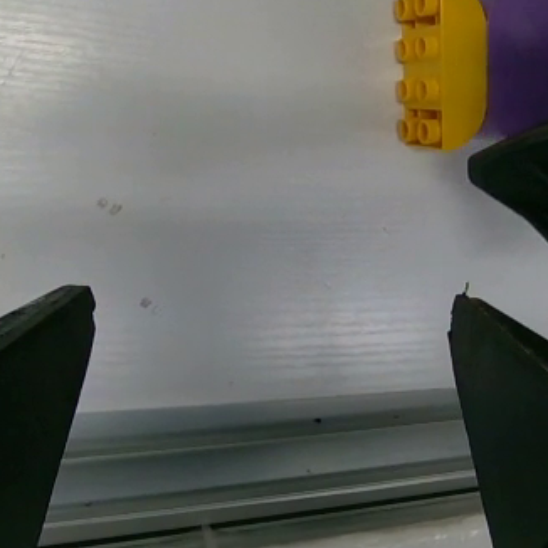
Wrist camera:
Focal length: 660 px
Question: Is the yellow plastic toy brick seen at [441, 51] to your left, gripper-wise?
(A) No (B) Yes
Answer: (A)

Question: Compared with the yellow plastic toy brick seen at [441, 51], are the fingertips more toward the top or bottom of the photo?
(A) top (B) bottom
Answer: (B)

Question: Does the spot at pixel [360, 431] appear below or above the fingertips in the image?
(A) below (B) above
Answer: (A)

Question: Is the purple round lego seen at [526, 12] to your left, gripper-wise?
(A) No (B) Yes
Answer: (A)

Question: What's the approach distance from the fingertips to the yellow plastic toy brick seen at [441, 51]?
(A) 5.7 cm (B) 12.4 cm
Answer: (B)

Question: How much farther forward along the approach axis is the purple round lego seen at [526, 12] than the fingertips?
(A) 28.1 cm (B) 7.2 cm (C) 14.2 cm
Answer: (C)

